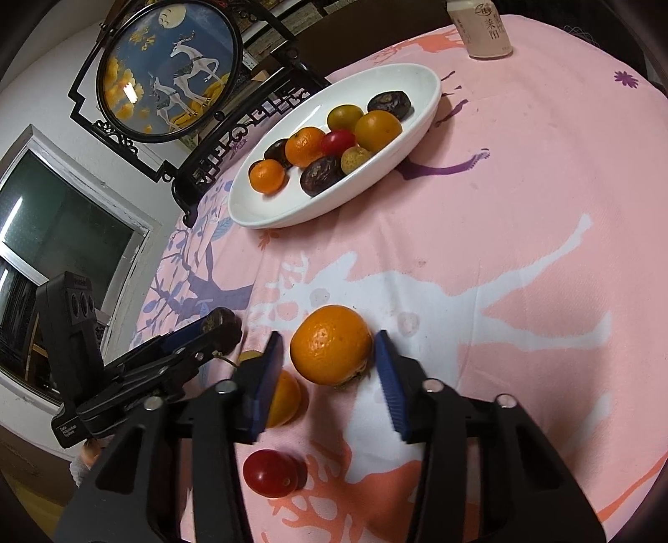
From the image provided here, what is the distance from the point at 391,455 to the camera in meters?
0.09

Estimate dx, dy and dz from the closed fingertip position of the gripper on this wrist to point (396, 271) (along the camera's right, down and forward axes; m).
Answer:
(0.036, -0.037, 0.013)

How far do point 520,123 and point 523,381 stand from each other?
173 mm

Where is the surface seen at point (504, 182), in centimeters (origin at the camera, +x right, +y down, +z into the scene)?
(10.4, -5.4, 12.1)

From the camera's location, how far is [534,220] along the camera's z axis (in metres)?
0.10

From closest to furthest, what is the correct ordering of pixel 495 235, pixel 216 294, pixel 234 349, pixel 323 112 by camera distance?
pixel 495 235 → pixel 234 349 → pixel 216 294 → pixel 323 112

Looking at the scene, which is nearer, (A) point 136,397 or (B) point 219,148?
(A) point 136,397

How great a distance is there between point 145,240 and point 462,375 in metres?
1.49

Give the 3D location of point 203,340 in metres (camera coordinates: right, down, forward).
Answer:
(-0.087, 0.046, 0.156)

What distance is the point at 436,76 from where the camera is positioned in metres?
0.16

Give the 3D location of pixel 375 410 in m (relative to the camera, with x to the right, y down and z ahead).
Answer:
(0.022, 0.067, 0.112)

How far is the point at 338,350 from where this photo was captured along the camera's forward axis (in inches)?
4.39

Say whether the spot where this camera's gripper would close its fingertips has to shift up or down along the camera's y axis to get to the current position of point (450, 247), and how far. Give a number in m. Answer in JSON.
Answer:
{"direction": "up", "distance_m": 0.050}

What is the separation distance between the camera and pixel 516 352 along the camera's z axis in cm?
8.5

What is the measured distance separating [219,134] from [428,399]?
519mm

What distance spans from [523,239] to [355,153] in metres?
0.12

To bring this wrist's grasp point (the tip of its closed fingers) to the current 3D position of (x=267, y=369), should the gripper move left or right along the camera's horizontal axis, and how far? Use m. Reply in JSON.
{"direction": "left", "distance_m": 0.026}

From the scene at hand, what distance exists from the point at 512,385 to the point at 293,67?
50.6 centimetres

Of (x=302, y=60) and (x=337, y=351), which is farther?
(x=302, y=60)

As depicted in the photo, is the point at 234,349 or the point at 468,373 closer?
the point at 468,373

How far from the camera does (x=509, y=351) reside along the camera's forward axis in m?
0.09

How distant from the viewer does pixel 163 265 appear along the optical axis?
0.47 meters

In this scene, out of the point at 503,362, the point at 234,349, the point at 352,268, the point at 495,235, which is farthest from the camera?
the point at 234,349

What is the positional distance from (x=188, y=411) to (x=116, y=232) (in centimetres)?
150.1

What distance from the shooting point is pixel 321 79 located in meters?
0.34

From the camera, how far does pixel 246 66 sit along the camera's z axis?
88.8 cm

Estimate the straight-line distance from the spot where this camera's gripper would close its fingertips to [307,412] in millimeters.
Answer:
47
